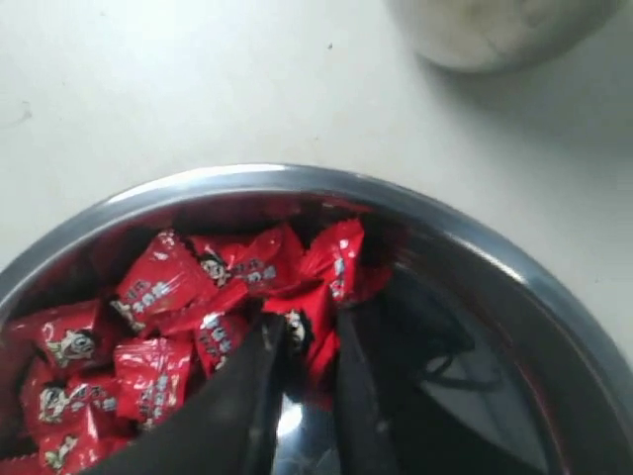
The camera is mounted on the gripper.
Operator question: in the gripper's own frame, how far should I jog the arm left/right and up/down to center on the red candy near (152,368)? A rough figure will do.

left 0.05 m, down 0.03 m

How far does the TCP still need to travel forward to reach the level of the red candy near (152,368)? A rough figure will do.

around 0.03 m

